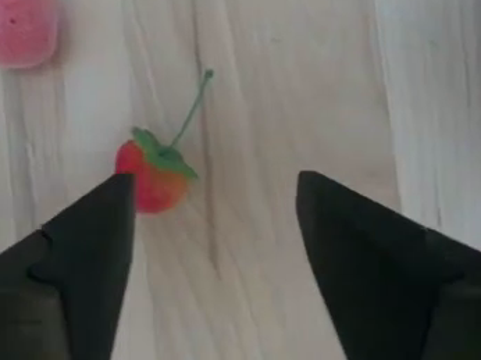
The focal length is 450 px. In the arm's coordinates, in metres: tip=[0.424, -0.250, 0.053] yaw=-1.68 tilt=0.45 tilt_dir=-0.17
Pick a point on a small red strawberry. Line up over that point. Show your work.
Small red strawberry: pixel (152, 160)
Going straight down, the gripper lands at: (203, 184)
Gap right in the picture ≈ -0.018 m
Gap up in the picture ≈ 0.008 m
Picture right, in the arm's axes = (cos(yaw), sin(yaw)) = (cos(-1.68), sin(-1.68)) = (-0.109, -0.994)
Picture up, in the arm's axes = (-sin(yaw), cos(yaw)) = (0.994, -0.109)
Move = gap right × picture right + gap up × picture up = -0.018 × (-0.109, -0.994) + 0.008 × (0.994, -0.109) = (0.010, 0.017) m
Target = tip + move = (0.424, -0.250) + (0.010, 0.017) = (0.434, -0.233) m
Distance to move = √(0.010² + 0.017²) = 0.01972 m
Already lined up (within 0.02 m)? 0.01972 < 0.02, so yes
